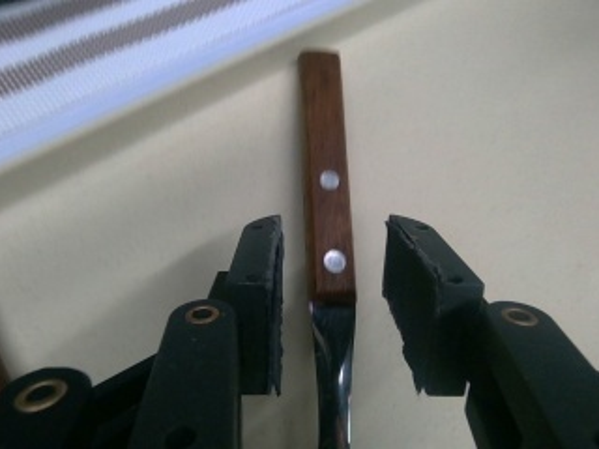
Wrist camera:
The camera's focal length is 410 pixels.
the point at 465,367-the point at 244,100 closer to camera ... the point at 465,367
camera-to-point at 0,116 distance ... 13.6 cm
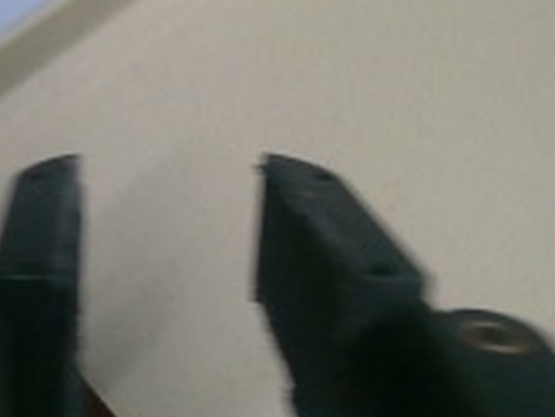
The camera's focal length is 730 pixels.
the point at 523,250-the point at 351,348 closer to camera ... the point at 351,348
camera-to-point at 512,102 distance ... 19.9 cm
